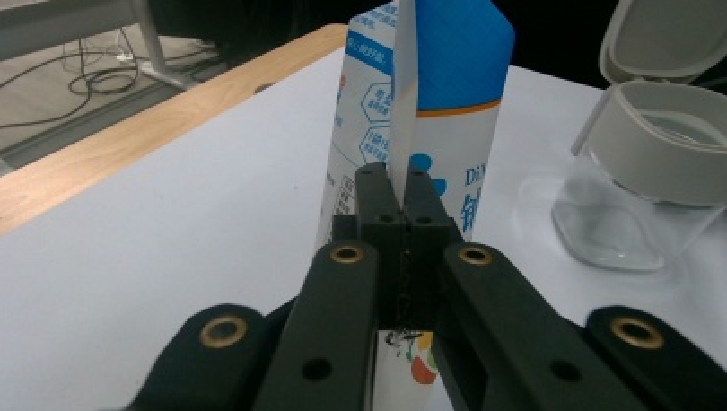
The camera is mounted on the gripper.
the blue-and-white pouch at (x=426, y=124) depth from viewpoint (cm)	12.5
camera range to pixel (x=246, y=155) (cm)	33.8
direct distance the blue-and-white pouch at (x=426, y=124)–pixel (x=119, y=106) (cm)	190.6
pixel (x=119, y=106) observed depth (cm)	165.5
